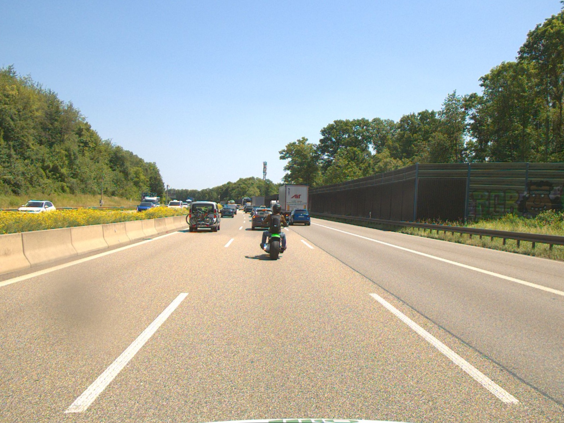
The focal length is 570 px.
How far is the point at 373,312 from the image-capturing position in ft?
27.9

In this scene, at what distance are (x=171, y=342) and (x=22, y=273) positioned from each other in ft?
25.6

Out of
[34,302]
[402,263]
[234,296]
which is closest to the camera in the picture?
[34,302]

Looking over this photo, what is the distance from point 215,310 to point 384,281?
488 cm

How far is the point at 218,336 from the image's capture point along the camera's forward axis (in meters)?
6.76

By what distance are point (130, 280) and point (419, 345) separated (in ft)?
23.3

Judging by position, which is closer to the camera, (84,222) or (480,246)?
(84,222)

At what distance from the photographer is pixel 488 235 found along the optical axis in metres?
27.2

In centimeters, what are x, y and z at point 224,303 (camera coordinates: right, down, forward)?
(-91, 139, 904)

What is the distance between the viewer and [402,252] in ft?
67.5

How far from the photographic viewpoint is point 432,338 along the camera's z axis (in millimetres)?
6822

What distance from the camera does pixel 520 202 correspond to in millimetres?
37840

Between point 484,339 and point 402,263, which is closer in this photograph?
point 484,339

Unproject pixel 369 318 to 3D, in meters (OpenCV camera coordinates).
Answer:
(1.23, 1.43, 8.00)

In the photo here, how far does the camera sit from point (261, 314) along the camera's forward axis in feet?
27.0

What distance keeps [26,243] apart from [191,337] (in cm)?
905

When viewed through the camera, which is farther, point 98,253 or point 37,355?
point 98,253

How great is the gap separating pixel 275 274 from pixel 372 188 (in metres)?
47.3

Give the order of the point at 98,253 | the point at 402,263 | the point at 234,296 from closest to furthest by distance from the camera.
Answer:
the point at 234,296 < the point at 402,263 < the point at 98,253

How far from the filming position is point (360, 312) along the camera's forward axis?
8.60 m

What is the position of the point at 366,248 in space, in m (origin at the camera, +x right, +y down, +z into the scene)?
(3.32, 1.38, 22.37)

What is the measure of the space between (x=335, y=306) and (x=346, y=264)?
694 centimetres

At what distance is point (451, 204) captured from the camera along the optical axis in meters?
41.1
